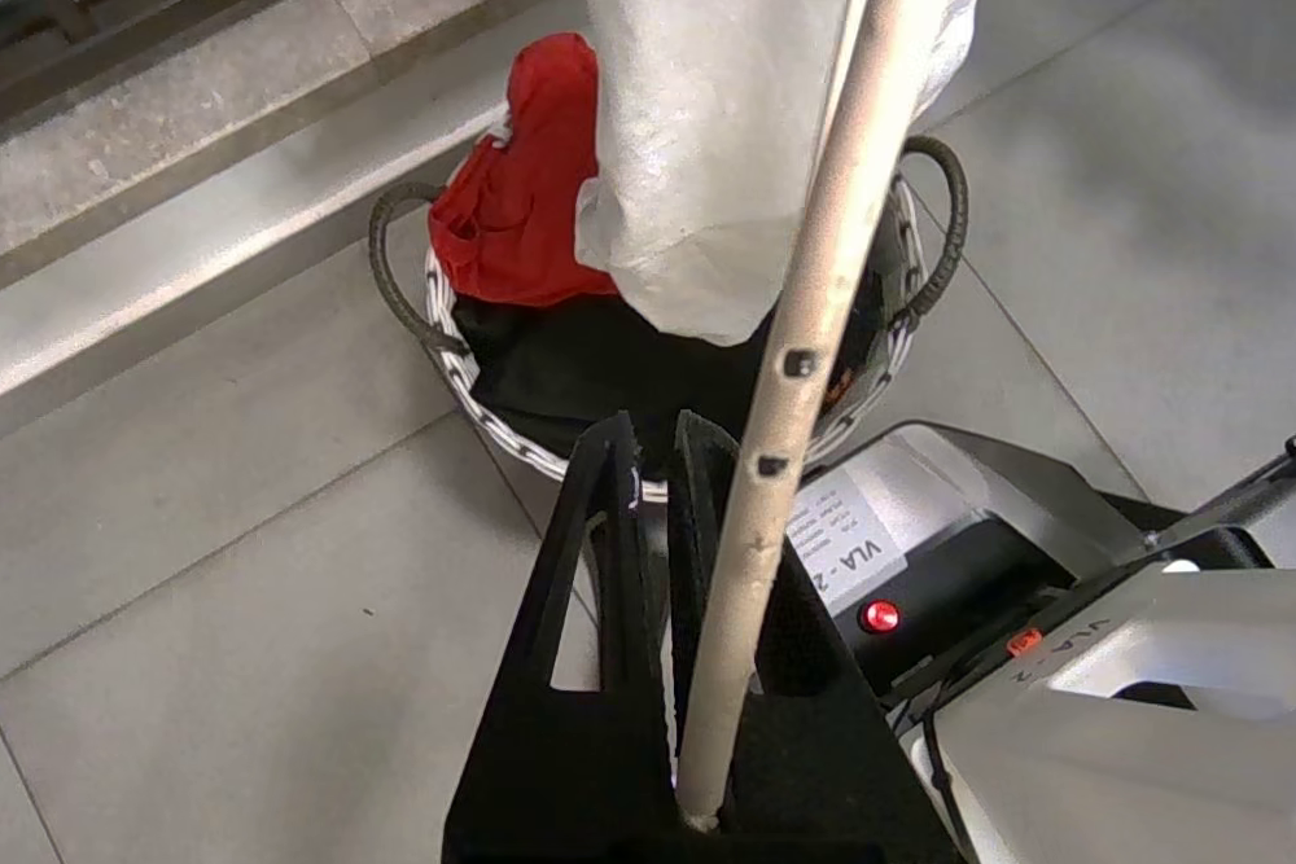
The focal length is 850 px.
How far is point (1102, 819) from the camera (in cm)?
30.8
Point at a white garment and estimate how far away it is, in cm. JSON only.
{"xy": [717, 66], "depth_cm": 35.4}
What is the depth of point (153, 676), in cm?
90.8
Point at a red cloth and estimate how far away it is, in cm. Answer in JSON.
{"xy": [504, 211], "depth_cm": 62.4}
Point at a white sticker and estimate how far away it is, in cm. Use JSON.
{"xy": [850, 552], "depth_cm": 68.3}
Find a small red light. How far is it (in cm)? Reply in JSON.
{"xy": [879, 617], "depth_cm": 67.9}
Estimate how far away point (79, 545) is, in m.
0.93
